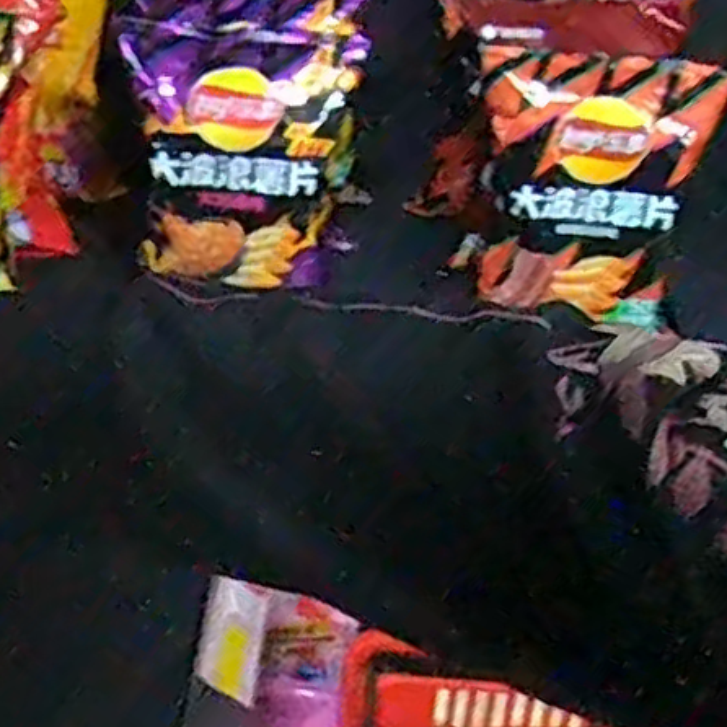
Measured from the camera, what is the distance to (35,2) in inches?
28.84

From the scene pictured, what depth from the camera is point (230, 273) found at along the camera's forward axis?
2.407 feet

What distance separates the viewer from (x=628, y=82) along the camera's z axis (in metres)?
0.678

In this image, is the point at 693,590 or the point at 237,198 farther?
the point at 237,198

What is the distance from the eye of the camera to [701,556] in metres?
0.244

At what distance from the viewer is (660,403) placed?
263 mm

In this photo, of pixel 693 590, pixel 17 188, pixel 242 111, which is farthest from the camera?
pixel 17 188

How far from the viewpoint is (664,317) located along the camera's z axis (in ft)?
2.423

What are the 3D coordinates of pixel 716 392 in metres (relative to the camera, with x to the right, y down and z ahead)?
(0.091, 0.007, 0.268)

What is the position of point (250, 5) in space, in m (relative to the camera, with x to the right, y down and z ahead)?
(-0.083, -0.260, 0.749)

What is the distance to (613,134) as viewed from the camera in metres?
0.678

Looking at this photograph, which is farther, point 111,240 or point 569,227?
point 111,240

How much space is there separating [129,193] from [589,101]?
1.309ft

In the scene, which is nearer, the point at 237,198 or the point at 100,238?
the point at 237,198

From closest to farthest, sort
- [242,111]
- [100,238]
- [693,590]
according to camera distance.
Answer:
[693,590], [242,111], [100,238]

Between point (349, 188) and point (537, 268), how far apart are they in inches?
9.11

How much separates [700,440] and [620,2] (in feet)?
1.838

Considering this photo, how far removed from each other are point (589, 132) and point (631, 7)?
0.404 ft

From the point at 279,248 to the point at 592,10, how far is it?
27.7 cm

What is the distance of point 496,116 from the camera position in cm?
69.8

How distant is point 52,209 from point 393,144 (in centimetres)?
27.6

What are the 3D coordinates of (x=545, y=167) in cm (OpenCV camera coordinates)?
(12.4, -13.4, 70.7)

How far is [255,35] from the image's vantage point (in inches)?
27.09
